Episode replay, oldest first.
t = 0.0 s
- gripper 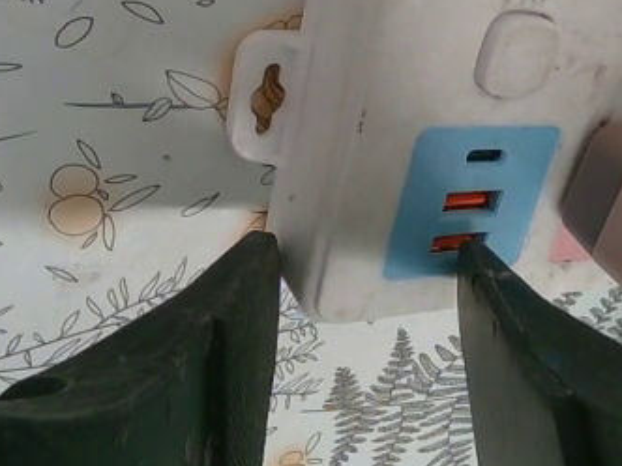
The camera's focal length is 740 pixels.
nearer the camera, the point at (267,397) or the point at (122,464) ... point at (122,464)
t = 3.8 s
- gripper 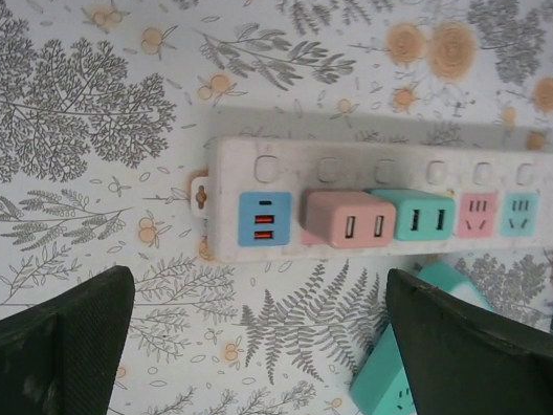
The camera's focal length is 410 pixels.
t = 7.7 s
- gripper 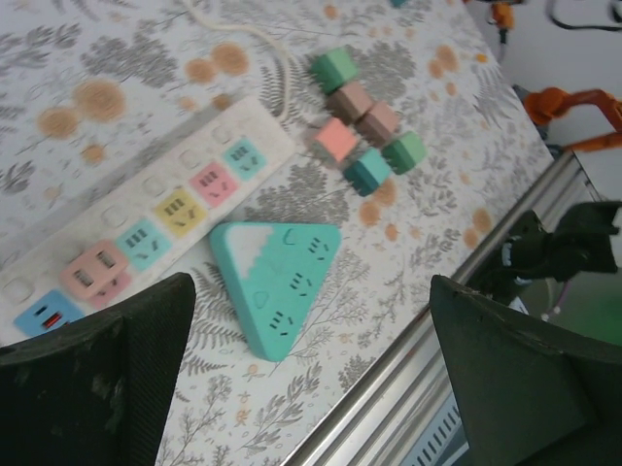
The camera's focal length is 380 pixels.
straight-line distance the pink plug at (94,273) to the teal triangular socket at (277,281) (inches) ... 6.1
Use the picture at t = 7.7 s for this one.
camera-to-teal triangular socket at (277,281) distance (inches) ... 14.0
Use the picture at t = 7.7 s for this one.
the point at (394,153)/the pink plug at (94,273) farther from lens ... point at (394,153)
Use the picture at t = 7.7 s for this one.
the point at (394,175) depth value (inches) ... 19.6
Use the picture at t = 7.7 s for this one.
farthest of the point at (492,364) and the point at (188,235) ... point at (188,235)
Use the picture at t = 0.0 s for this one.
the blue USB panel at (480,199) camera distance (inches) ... 5.7
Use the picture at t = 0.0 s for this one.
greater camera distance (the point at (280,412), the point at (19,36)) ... point at (280,412)
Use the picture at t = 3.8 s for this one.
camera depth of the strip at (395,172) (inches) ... 11.1
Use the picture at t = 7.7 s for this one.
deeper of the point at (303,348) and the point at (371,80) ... point at (371,80)
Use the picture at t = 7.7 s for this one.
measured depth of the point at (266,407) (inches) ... 14.4
